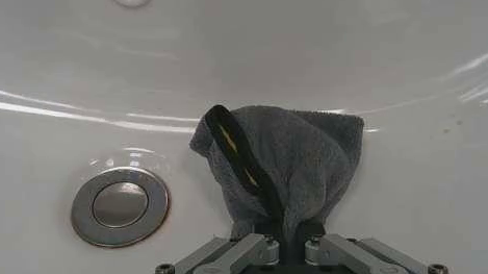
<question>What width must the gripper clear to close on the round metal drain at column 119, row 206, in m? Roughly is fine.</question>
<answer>0.06</answer>
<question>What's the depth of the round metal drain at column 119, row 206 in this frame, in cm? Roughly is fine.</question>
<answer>26</answer>
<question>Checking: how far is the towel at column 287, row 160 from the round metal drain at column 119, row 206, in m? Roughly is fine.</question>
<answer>0.13</answer>
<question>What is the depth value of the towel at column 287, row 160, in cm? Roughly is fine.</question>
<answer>20</answer>
